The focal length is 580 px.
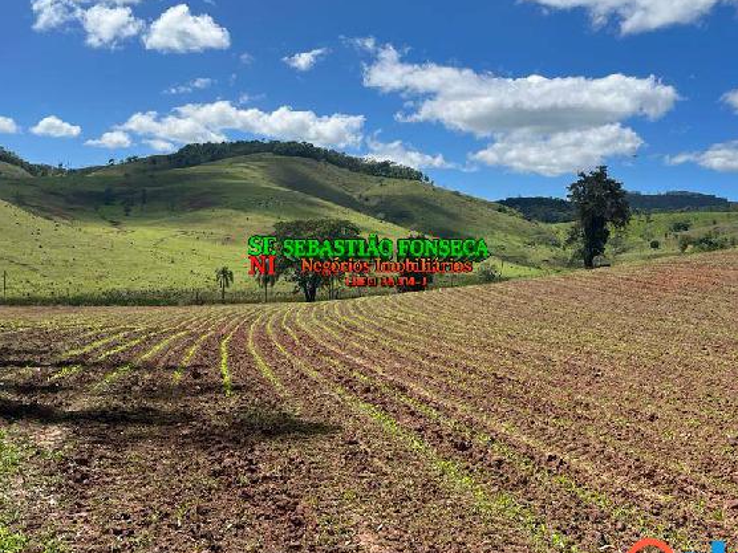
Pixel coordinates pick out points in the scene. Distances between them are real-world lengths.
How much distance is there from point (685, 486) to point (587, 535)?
13.2 feet

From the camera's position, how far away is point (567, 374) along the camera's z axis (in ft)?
89.1

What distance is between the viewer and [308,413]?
21829 millimetres

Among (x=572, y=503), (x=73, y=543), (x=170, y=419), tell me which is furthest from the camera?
(x=170, y=419)

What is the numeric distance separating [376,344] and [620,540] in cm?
2586

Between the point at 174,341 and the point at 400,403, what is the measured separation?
2246cm

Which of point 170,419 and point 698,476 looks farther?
point 170,419

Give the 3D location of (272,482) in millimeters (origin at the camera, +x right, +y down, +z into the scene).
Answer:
(-2517, 5388, 15310)

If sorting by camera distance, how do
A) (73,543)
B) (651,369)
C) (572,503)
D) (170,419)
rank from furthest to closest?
(651,369) > (170,419) > (572,503) > (73,543)

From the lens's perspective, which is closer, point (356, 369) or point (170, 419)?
point (170, 419)

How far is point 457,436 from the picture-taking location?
1866cm

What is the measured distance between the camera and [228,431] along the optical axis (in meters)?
19.4

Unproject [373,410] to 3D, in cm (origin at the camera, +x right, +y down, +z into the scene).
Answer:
(18, 506, 2197)

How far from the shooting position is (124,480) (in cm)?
1486

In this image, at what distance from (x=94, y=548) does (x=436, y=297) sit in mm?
55716

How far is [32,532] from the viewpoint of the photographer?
11.8m

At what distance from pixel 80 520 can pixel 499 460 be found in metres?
10.7

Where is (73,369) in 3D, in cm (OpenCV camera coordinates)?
(-1411, 445, 2781)

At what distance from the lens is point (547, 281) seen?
68975 mm

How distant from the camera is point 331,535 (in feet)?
41.0

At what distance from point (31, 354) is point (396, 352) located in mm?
20028

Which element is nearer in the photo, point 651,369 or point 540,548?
point 540,548

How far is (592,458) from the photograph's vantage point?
16.8m
